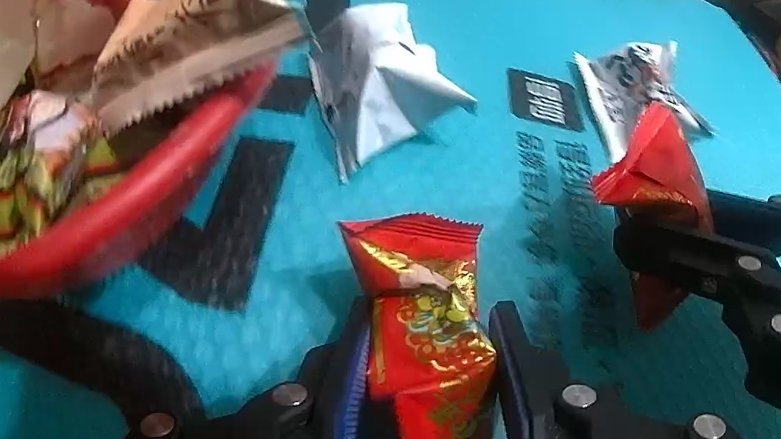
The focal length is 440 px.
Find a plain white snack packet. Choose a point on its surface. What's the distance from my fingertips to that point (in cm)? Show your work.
Where the fingertips would meet: pixel (428, 313), depth ≈ 13.1 cm
Plain white snack packet: pixel (377, 82), depth ≈ 14.9 cm
Ahead = object depth - fingertip depth = 14.9 - 13.1 = 1.8 cm
Right of the fingertips ≈ -1.7 cm
Down from the fingertips ≈ -7.5 cm
Straight-line distance = √(ahead² + right² + down²) = √(1.8² + (-1.7)² + (-7.5)²) = 7.9 cm
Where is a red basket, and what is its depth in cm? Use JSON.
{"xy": [109, 232], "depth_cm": 7.2}
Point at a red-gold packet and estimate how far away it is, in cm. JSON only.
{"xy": [433, 359], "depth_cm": 9.7}
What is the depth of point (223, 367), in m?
0.112
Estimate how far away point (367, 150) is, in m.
0.157
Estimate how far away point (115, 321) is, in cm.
10.9
